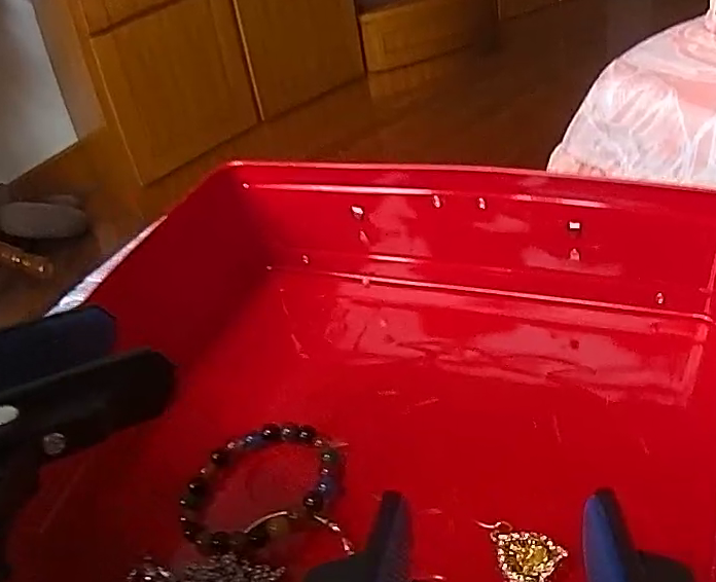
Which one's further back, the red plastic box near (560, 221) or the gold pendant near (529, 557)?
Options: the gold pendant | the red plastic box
the red plastic box
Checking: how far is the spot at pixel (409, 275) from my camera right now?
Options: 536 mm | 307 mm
307 mm
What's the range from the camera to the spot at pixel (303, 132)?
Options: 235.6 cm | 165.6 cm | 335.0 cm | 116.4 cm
165.6 cm
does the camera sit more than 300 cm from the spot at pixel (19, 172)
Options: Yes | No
No
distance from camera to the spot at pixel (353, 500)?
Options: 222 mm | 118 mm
222 mm
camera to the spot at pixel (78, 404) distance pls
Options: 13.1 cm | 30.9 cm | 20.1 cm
13.1 cm
